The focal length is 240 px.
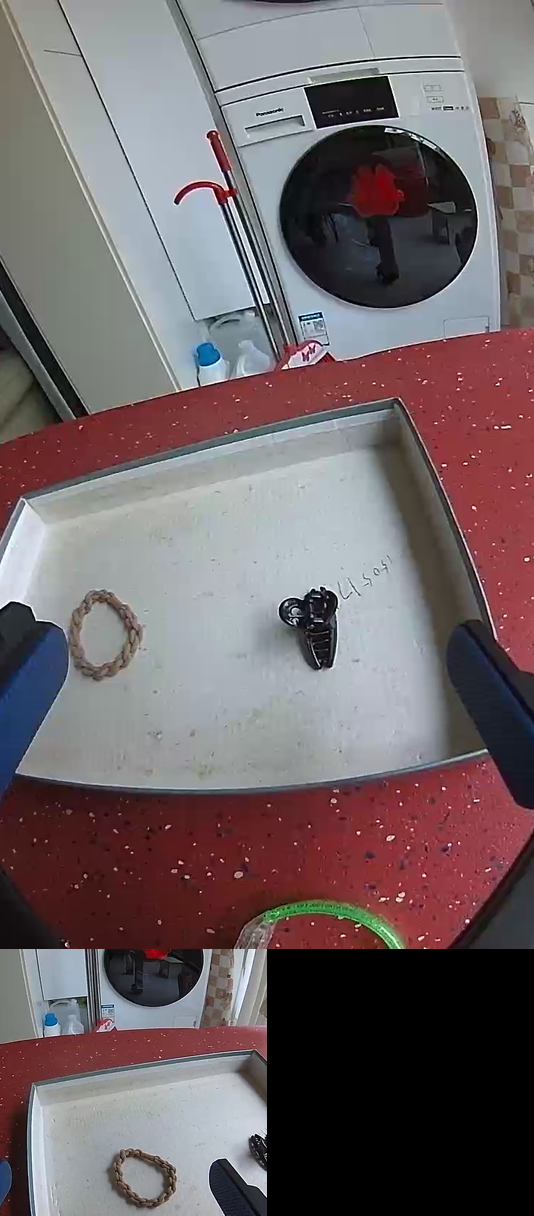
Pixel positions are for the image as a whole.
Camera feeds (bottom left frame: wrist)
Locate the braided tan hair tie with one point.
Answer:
[143,1178]

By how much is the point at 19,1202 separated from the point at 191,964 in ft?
3.978

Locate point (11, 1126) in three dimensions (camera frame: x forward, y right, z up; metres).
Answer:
(0.235, -0.133, -0.048)

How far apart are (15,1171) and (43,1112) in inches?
2.92

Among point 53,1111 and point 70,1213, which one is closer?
point 70,1213

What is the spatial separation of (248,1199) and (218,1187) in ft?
0.082

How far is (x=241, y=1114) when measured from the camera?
0.258 meters

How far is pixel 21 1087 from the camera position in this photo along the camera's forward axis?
0.927 feet

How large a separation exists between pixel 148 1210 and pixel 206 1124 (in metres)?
0.113

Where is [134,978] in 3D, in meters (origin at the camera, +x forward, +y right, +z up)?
(1.085, 0.013, 0.502)

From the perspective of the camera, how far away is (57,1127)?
0.773 feet

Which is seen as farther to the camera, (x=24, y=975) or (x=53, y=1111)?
(x=24, y=975)

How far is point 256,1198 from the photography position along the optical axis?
2.93 inches

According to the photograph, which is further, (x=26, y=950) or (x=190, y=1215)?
(x=26, y=950)

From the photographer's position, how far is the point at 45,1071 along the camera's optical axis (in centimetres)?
30.8

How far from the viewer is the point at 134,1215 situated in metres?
0.173

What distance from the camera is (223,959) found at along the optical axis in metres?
1.131

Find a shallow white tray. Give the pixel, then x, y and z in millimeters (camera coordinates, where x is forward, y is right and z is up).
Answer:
[45, 1136], at (226, -89, -55)

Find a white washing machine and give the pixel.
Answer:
(154,954)

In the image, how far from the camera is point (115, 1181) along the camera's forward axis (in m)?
0.195
